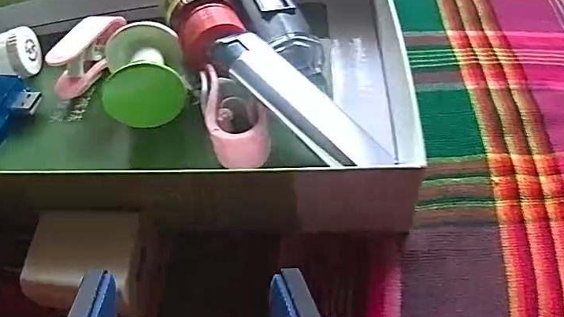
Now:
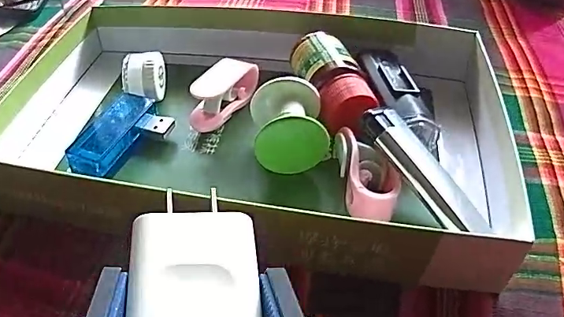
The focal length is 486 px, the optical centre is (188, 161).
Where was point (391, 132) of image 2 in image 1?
[246, 60]
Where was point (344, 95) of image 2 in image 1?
[199, 29]
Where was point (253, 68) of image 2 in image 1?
[116, 20]
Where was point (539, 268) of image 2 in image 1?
[464, 193]
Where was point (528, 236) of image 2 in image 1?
[423, 159]
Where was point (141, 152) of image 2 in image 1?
[13, 133]
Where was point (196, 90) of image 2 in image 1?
[52, 56]
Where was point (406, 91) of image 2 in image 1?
[278, 10]
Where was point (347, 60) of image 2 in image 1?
out of view
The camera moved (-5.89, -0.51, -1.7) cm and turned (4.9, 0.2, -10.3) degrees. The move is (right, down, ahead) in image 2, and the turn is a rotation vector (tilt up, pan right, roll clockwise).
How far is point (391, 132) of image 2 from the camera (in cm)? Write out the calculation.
In image 1: (246, 60)
Lens distortion: too large to triangulate
Depth ~ 18.7 cm
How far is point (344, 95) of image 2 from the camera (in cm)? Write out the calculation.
In image 1: (199, 29)
Lens distortion: too large to triangulate
Depth ~ 21.0 cm
